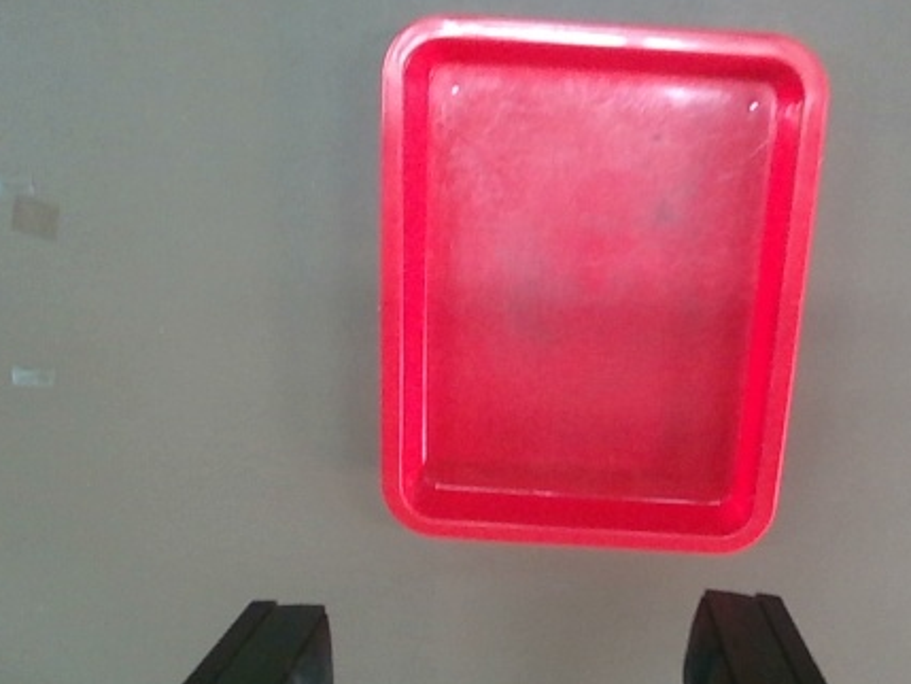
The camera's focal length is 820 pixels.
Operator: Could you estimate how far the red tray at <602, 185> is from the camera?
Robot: 52.7 cm.
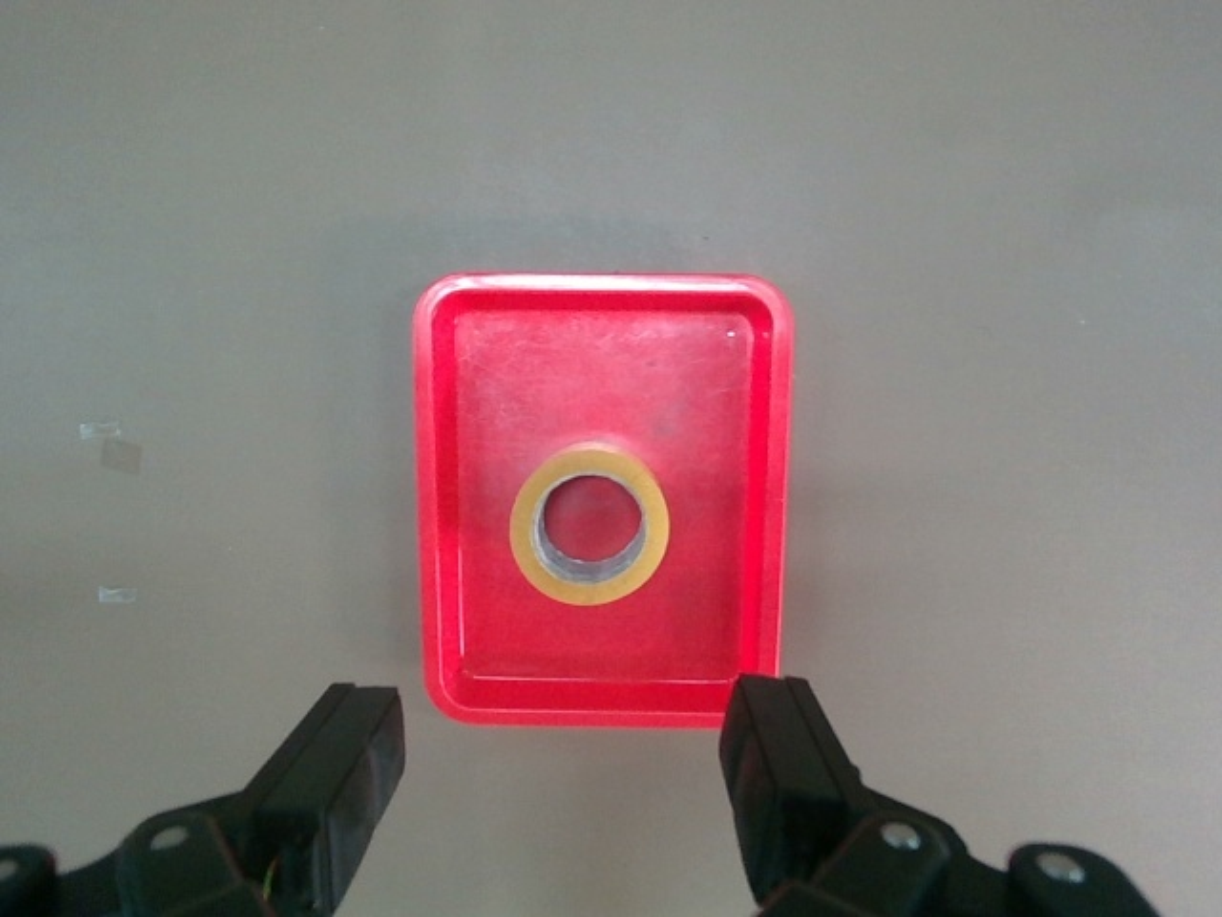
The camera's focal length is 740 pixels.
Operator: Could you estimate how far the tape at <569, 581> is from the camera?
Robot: 52.4 cm.
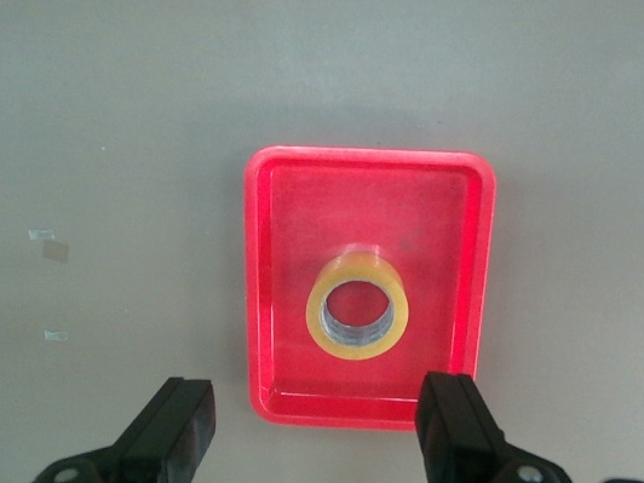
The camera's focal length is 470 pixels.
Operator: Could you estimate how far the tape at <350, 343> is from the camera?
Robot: 52.7 cm.
